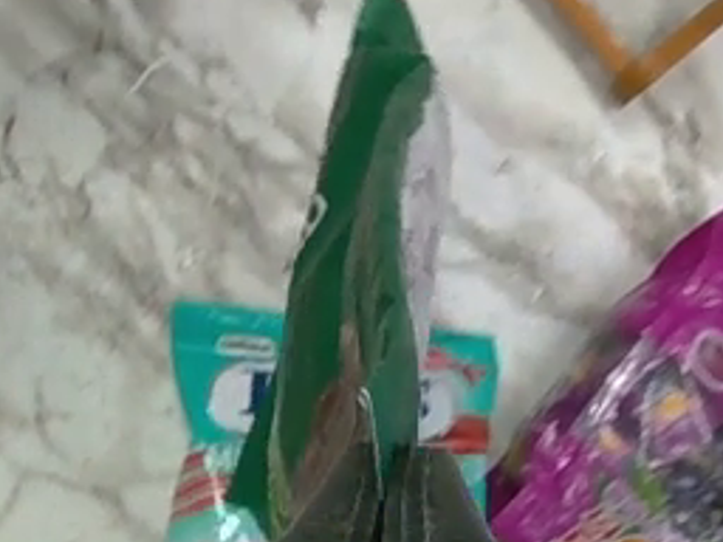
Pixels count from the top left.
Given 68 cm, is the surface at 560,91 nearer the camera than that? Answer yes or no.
Yes.
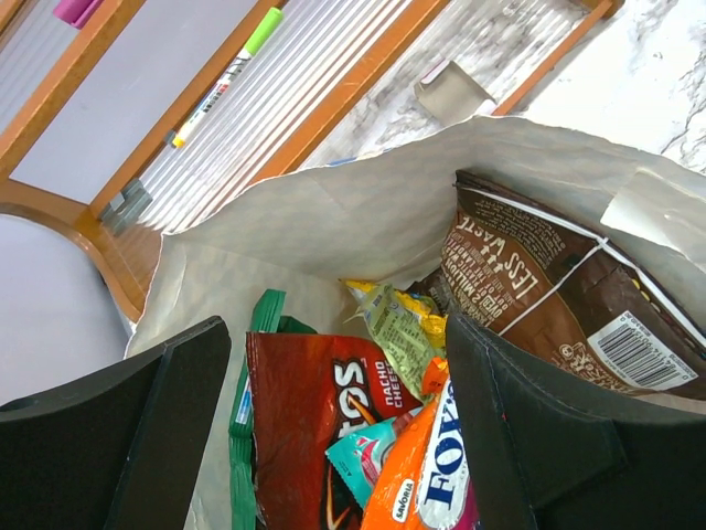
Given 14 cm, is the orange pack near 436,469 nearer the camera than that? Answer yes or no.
No.
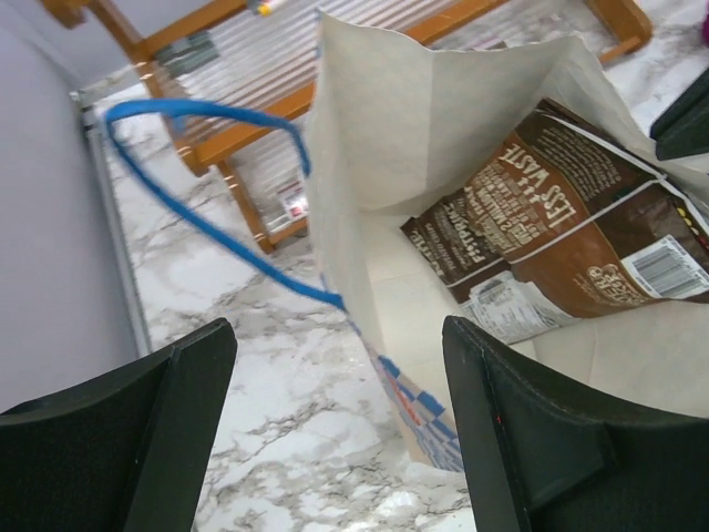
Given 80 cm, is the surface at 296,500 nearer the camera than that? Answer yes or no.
Yes.
